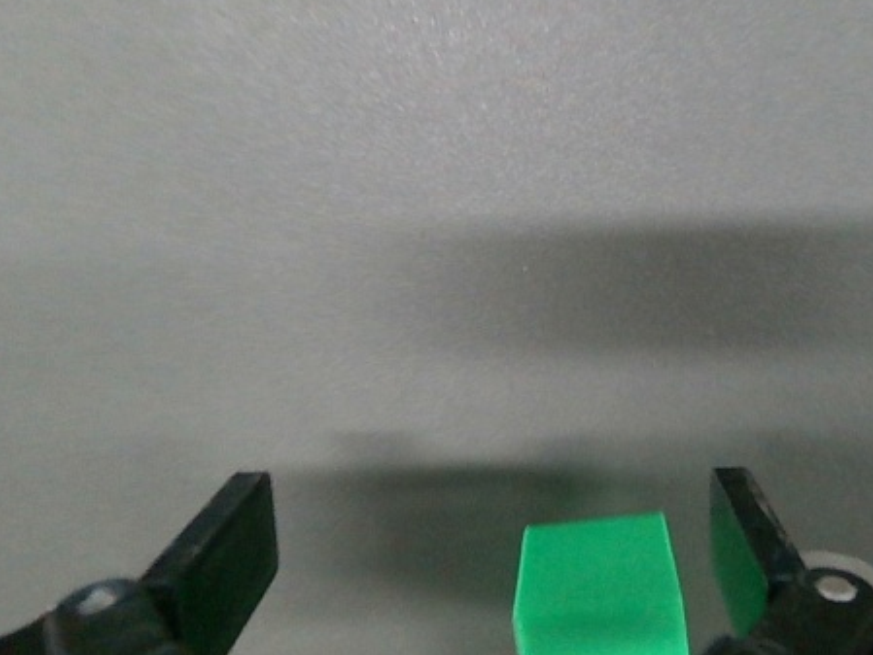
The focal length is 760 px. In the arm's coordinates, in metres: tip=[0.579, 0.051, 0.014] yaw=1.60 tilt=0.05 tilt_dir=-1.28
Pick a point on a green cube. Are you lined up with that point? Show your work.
Green cube: at (597, 601)
Where the gripper would land: (502, 489)
Error right in the picture ≈ 0.023 m
Error up in the picture ≈ -0.011 m
Picture right, in the arm's axes = (cos(yaw), sin(yaw)) = (cos(1.60), sin(1.60)) = (-0.029, 1.000)
Picture up, in the arm's axes = (-sin(yaw), cos(yaw)) = (-1.000, -0.029)
Move = error right * picture right + error up * picture up = 0.023 * (-0.029, 1.000) + (-0.011) * (-1.000, -0.029) = (0.010, 0.023) m
Goal = tip + move = (0.579, 0.051) + (0.010, 0.023) = (0.589, 0.074) m
Length of the move = sqrt(0.010^2 + 0.023^2) = 0.025 m
Lined up (within 0.02 m)? 0.025 >= 0.02, so no
